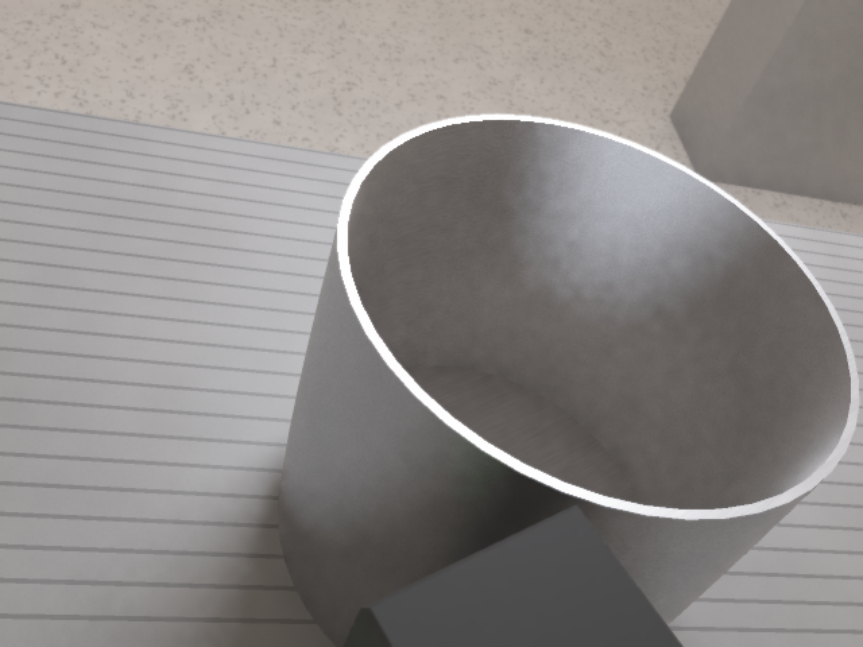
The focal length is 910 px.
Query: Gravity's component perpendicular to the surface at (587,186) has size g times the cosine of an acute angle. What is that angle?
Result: 90°
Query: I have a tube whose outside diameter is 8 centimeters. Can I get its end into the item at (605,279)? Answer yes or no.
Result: yes
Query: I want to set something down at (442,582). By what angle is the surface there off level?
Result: 1°
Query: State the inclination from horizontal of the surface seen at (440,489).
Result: 90°
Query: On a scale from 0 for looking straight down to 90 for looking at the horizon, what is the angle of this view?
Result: 46°
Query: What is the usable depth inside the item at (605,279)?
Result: 11 centimeters
